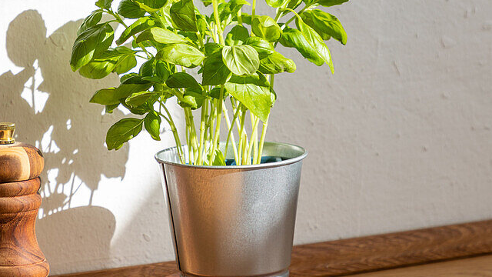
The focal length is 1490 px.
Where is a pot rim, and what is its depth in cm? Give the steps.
Pixel: (237, 168)
Edges: (158, 161), (307, 153)
Apparent size = sqrt((307 - 158)**2 + (161 - 153)**2) = 149 px
Real size ~ 12.2 cm
Depth = focal length * real size / apparent size = 1490 * 12.2 / 149 = 122.0 cm
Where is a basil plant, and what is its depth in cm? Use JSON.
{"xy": [205, 43], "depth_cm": 119.0}
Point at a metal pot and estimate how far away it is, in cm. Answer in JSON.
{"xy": [233, 221], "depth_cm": 116.4}
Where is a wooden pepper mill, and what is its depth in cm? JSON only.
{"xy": [11, 245], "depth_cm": 117.7}
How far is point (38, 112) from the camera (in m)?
1.27
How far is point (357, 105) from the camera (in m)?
1.37
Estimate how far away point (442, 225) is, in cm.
142.3
